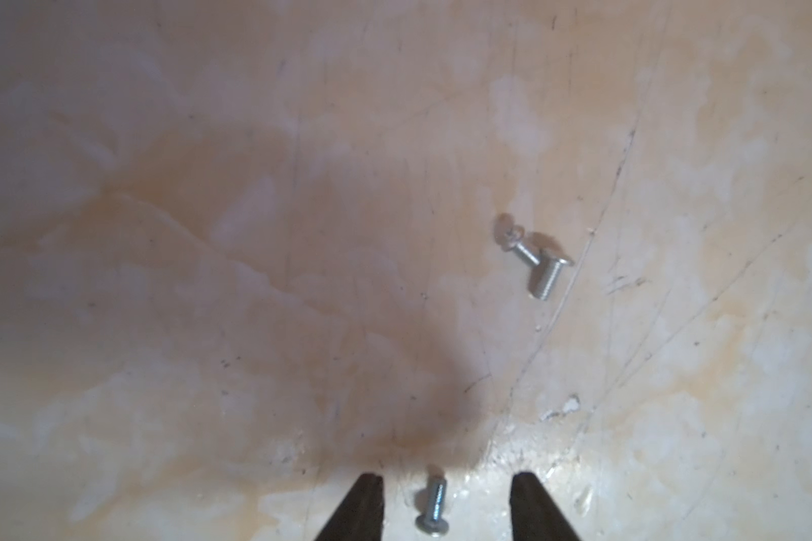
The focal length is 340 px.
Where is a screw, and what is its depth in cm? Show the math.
Pixel: (433, 525)
Opposite edges: (429, 477), (432, 536)
Apparent size = √((432 - 429)² + (536 - 477)²) = 59 px
Physical size ≈ 2.0 cm
Depth = focal length · physical size / apparent size = 340 · 2.0 / 59 = 11.5 cm
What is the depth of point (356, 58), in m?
0.103
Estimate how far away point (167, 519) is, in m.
0.110
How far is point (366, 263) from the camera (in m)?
0.109
